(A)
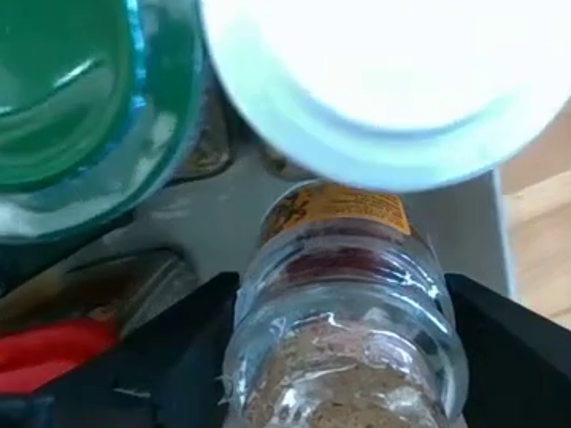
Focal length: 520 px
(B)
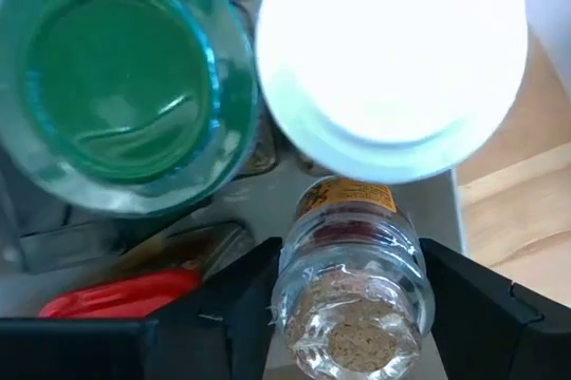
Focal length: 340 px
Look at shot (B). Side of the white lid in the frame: right.
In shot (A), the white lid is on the right.
